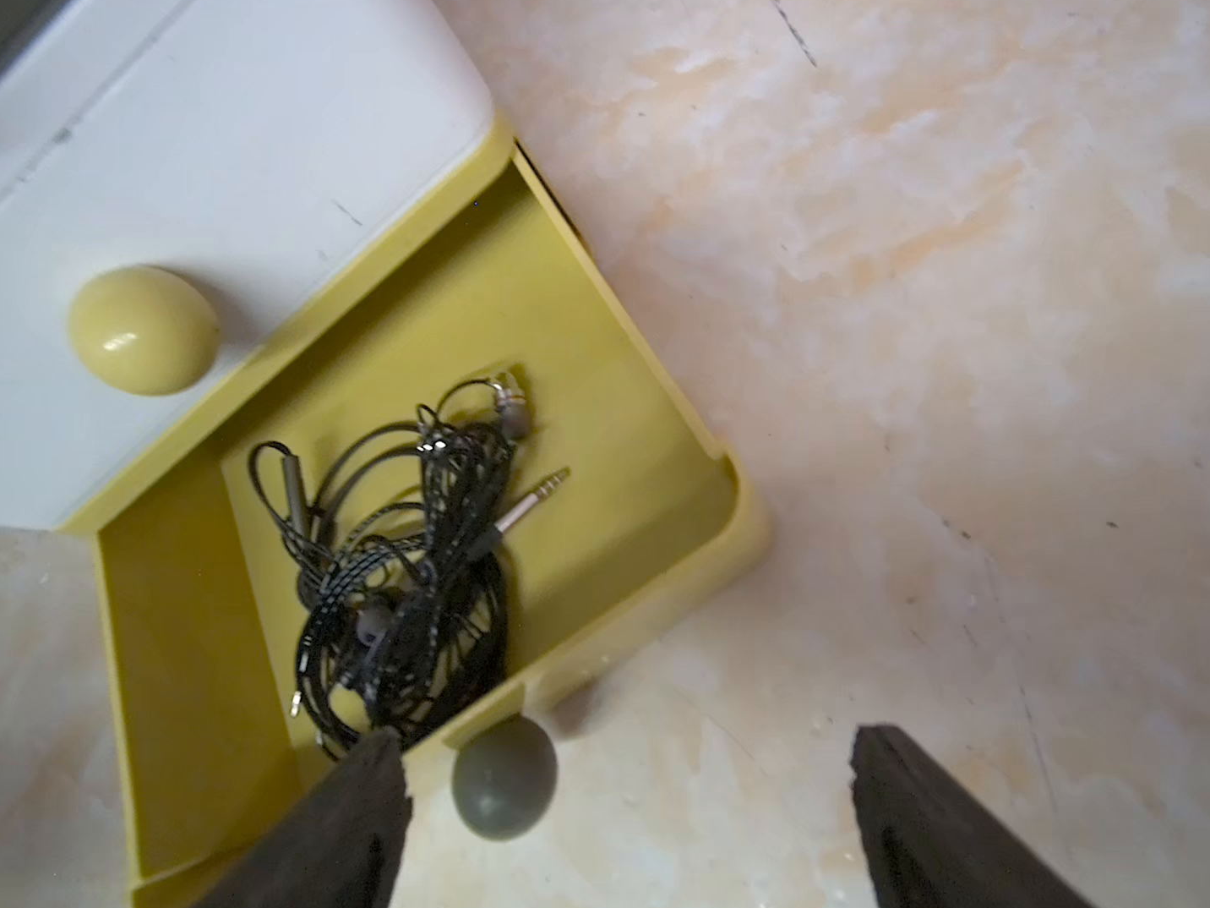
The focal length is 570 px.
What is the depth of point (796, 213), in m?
0.205
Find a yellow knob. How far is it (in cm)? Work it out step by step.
Location: (143, 325)
Edges: (124, 389), (163, 270)
Apparent span = sqrt((163 - 124)^2 + (389 - 270)^2) = 125 px
Real span: about 2.9 cm
Distance from the camera = focal length * real span / apparent span = 570 * 2.9 / 125 = 13.2 cm
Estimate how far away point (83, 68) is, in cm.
10.9
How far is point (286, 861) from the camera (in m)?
0.070
